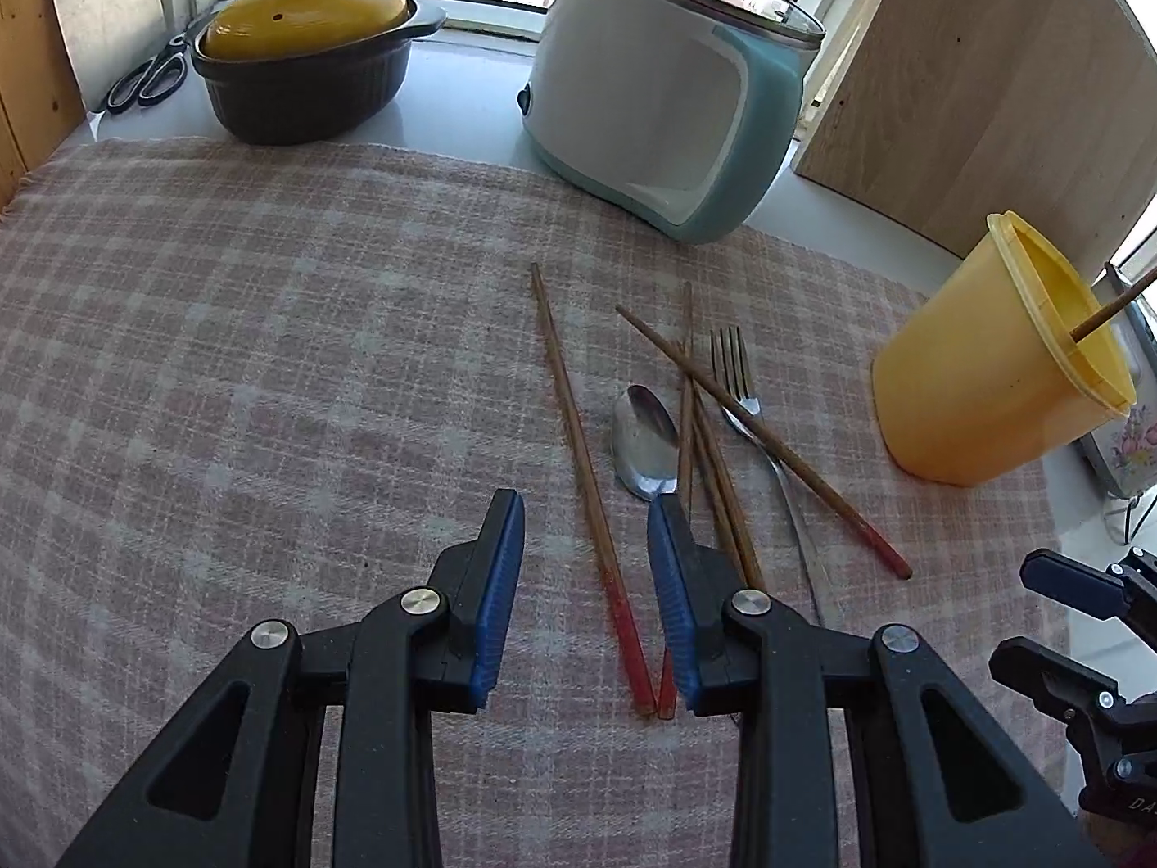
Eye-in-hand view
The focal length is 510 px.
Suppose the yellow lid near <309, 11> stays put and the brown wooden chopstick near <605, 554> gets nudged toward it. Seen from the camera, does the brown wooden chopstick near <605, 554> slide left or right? left
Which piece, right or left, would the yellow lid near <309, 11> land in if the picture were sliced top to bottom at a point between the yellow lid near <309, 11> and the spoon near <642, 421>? left
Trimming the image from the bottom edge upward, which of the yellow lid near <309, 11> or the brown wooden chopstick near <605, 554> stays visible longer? the yellow lid
